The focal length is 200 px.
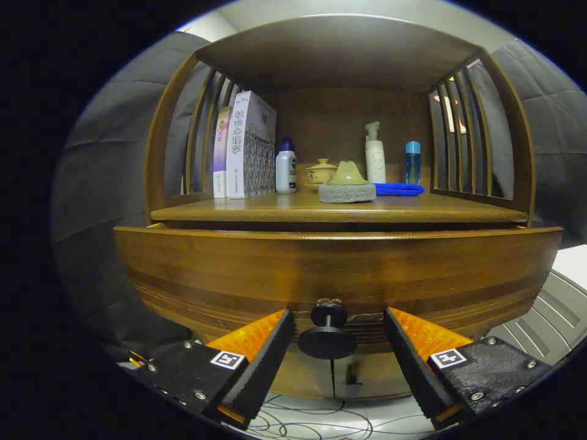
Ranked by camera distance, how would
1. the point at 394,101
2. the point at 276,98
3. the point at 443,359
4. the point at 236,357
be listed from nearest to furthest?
the point at 443,359, the point at 236,357, the point at 394,101, the point at 276,98

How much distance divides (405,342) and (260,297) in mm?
115

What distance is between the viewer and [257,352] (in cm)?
8.5

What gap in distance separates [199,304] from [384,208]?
225mm

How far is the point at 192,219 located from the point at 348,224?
7.38 inches

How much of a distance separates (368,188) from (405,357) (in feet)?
0.709

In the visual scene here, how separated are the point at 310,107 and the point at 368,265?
1.781 ft

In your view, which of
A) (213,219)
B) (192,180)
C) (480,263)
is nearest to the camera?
(480,263)

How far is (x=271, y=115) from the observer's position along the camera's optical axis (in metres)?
0.446

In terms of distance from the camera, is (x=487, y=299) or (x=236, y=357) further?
(x=487, y=299)

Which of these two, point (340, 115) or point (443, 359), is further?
point (340, 115)

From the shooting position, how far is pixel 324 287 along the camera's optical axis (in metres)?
0.138

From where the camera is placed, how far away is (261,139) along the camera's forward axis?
40.5 cm

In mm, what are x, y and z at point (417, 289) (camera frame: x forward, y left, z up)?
(123, -92, -62)

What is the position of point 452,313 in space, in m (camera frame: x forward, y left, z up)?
(0.119, -0.138, -0.099)

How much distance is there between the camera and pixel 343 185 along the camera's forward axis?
0.780 feet

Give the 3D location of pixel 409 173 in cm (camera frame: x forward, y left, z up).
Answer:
(39.0, -25.9, 12.8)

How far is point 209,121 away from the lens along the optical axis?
354mm

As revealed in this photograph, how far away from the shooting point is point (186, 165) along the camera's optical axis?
0.346m

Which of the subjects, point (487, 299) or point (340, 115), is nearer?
point (487, 299)

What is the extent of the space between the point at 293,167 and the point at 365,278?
1.113 ft

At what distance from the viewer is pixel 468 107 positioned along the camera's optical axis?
8.44 inches

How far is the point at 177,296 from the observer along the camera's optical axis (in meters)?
0.180
